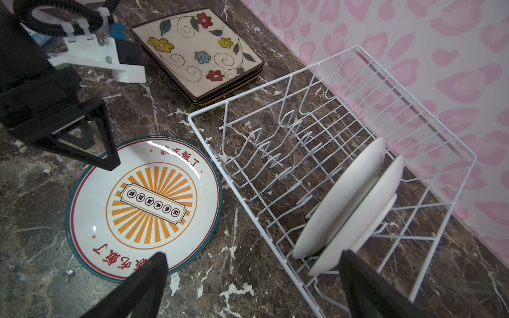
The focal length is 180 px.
[request] Is the round sunburst plate at (142, 209) less or more of a hazard to an arm working on the right side of the view than to one on the left?
(1) more (2) less
[reply] 2
[request] After flipping this image so top swaps with bottom, is the round sunburst plate at (142, 209) on the right or left?
(1) right (2) left
[reply] 2
